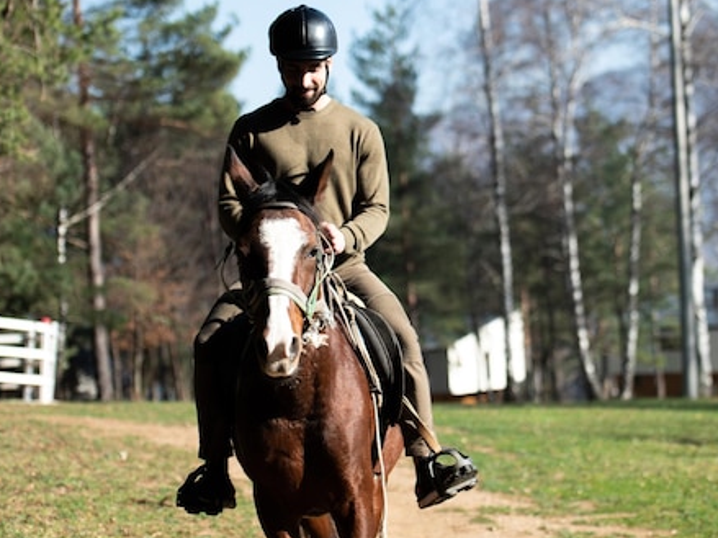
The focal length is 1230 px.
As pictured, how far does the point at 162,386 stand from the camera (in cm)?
6197

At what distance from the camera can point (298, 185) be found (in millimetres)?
6205

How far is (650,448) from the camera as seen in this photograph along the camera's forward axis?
19.3 meters

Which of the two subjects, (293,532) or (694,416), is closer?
(293,532)

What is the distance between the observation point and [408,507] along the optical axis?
13858 millimetres

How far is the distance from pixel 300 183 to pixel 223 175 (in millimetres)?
490

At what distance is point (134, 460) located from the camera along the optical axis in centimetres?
1620

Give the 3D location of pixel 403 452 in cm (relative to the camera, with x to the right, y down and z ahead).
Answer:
(28, 118, 793)

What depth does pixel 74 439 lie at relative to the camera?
17907 millimetres

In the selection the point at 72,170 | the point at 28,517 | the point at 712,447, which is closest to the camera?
the point at 28,517

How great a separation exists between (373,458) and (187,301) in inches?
1732

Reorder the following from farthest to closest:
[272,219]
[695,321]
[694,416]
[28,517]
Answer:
1. [695,321]
2. [694,416]
3. [28,517]
4. [272,219]

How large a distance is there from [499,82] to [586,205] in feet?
52.7

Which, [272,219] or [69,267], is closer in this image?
[272,219]

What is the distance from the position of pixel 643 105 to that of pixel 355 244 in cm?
4230

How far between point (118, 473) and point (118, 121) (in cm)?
2630

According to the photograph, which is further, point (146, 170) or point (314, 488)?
point (146, 170)

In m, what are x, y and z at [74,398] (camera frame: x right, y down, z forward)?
(-11.39, 5.17, 49.93)

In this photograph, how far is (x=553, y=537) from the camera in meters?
11.7

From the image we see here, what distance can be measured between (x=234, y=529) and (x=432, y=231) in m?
40.4

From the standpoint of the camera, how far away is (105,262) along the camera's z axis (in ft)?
159

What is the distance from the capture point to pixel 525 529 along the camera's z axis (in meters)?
12.3

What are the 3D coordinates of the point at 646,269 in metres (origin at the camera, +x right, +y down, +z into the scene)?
(13.29, 0.00, 56.45)
